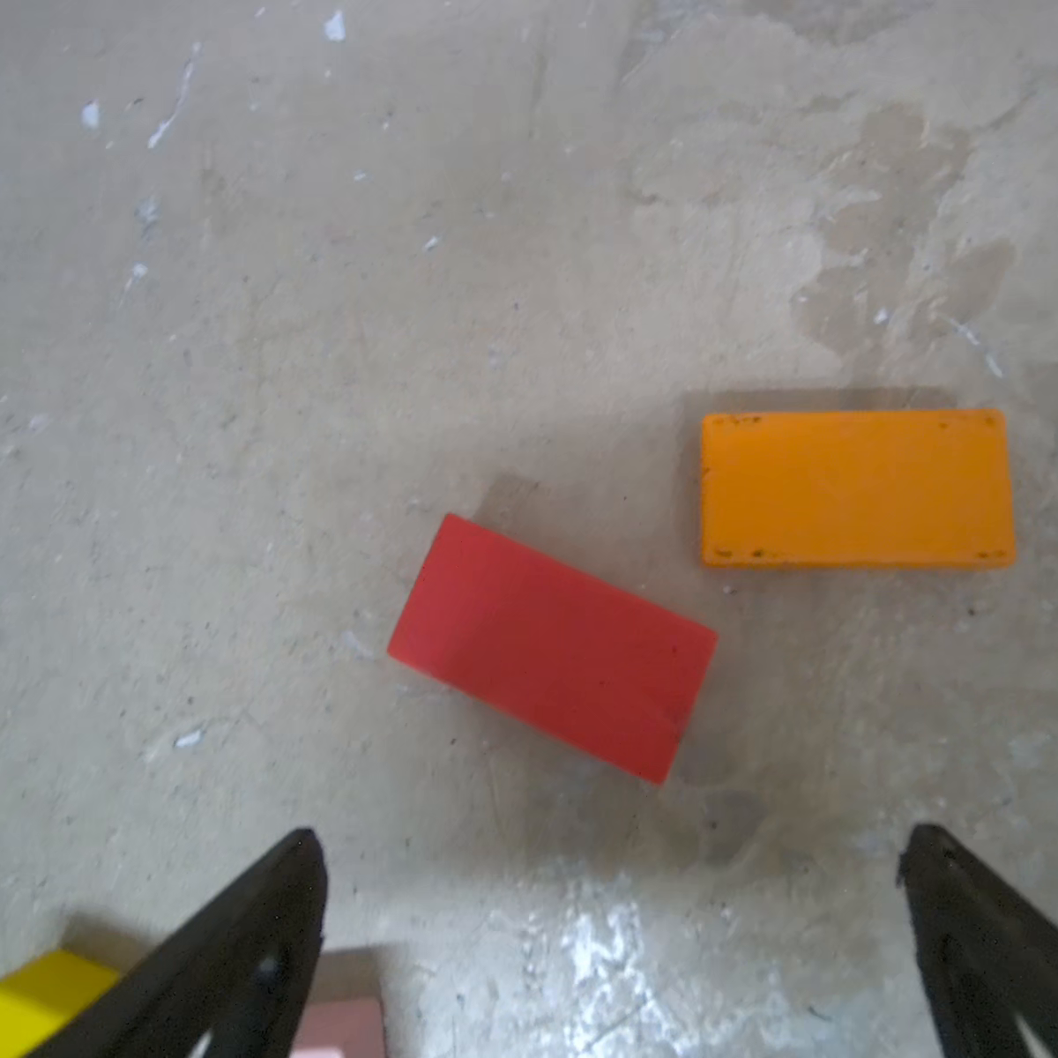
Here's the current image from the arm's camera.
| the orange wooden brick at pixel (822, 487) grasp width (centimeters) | 2.8 |
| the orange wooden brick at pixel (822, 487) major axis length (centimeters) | 5.8 |
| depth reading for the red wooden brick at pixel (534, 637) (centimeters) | 11.6 |
